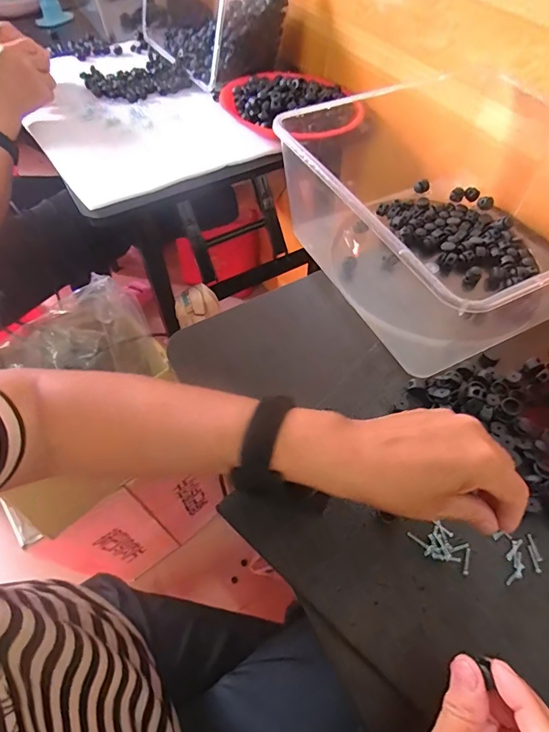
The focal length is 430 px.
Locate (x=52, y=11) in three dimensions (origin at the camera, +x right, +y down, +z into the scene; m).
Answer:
(-0.530, -0.848, 1.021)

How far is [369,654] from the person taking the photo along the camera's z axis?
296mm

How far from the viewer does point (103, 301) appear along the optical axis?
56.8 centimetres

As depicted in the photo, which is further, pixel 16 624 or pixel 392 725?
pixel 392 725

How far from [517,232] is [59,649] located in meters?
0.616

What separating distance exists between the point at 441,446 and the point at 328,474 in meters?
0.071

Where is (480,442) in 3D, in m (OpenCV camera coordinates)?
(0.125, 0.047, 0.260)

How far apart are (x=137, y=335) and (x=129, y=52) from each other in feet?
2.095

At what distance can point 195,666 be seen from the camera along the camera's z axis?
1.446 feet

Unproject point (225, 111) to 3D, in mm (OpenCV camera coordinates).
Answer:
(-78, -406, 680)

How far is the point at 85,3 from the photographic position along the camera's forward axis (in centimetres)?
105.1

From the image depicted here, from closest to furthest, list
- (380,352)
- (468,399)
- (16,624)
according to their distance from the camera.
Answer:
1. (16,624)
2. (468,399)
3. (380,352)

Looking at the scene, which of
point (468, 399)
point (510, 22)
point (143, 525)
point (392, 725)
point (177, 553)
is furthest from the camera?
point (177, 553)

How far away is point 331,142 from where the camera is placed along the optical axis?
26.67 inches

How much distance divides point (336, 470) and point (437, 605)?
147 mm

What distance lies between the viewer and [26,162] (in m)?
0.946

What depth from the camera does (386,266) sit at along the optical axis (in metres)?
0.523

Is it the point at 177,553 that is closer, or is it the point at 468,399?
the point at 468,399

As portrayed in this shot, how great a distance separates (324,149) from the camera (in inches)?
27.07

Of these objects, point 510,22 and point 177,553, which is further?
point 177,553

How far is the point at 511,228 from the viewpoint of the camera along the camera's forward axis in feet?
1.763

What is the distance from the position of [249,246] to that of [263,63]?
0.613 m

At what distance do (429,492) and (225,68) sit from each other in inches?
31.16
